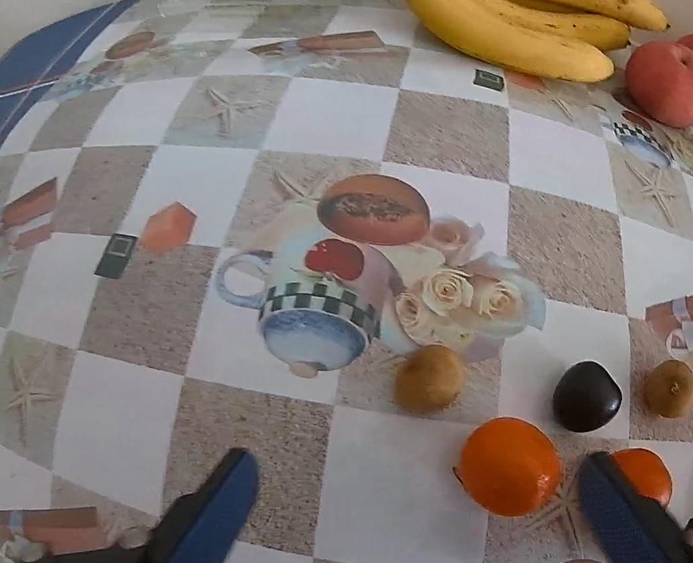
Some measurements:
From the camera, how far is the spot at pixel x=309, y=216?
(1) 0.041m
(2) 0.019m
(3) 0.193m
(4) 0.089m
(3)
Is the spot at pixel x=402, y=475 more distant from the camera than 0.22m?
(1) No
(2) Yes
(1)
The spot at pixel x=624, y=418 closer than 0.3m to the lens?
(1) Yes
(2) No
(1)
